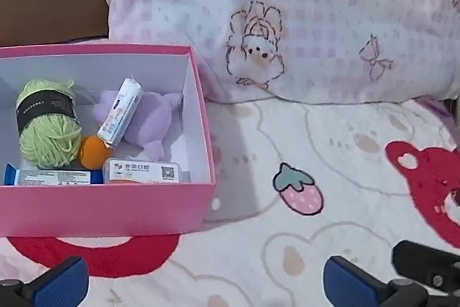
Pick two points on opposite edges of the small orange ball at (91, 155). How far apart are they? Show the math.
Real size ≈ 3.9 cm
Edge pixels: (84, 167), (101, 140)
Apparent size = sqrt((101 - 84)^2 + (167 - 140)^2) = 32 px
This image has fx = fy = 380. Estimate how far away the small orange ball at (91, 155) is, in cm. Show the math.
Depth = focal length * real size / apparent size = 380 * 3.9 / 32 = 46.3 cm
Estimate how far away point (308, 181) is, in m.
0.51
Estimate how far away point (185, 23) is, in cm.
48.6
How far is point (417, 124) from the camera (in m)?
0.61
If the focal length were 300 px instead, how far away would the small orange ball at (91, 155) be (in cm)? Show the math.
Depth = focal length * real size / apparent size = 300 * 3.9 / 32 = 36.6 cm
